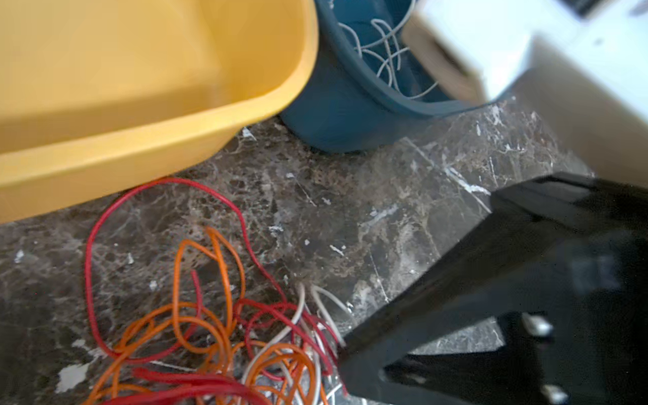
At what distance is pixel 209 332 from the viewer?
0.452 feet

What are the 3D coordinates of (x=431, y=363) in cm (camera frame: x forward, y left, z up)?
(12.9, -3.9, -5.7)

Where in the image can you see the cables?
(215, 359)

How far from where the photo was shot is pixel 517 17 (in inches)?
3.45

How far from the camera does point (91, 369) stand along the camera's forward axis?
0.108 metres

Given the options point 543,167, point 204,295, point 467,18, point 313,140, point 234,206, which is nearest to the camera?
point 467,18

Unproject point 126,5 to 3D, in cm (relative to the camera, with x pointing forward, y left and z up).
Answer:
(15.7, 9.3, 8.5)

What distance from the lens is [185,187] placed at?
152 millimetres

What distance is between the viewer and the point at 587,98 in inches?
3.66

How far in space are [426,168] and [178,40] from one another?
18.9 centimetres

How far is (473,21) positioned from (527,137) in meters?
0.364

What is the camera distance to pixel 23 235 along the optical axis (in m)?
0.108

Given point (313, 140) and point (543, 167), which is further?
point (543, 167)

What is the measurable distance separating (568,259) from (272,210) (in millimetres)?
121

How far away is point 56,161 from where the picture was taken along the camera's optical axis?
6.7 centimetres

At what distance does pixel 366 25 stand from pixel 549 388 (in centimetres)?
24.4

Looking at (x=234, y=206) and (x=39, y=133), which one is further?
(x=234, y=206)

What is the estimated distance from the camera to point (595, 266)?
9.7 centimetres
